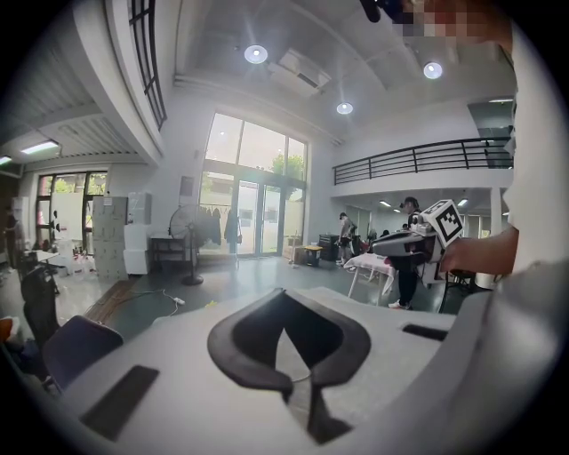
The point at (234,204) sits twelve feet from the camera.
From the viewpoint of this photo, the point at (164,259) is eight feet away.
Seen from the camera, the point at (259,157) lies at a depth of thirteen feet.
